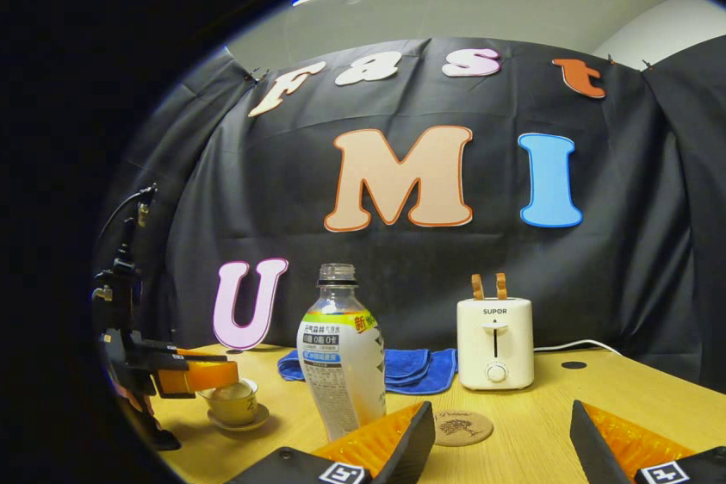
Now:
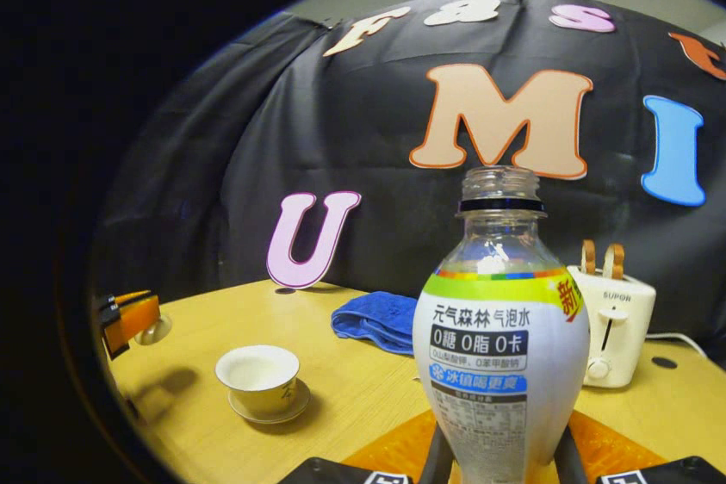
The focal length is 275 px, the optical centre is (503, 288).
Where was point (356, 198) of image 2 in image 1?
[284, 264]
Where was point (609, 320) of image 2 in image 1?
[493, 331]
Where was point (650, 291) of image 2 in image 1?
[525, 302]
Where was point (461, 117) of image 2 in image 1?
[363, 182]
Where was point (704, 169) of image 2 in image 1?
[578, 190]
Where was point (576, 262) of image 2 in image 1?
[470, 292]
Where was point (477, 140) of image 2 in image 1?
[378, 202]
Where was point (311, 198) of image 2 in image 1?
[245, 266]
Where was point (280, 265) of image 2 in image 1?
[225, 330]
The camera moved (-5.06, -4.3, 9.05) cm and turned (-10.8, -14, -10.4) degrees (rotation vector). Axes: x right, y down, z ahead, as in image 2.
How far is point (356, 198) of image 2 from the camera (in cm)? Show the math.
Same point in image 1: (284, 264)
Lens distortion: too large to triangulate
Depth by eye ≈ 59.9 cm
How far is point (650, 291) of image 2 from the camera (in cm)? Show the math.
Same point in image 1: (525, 302)
Lens distortion: too large to triangulate
Depth by eye ≈ 32.6 cm
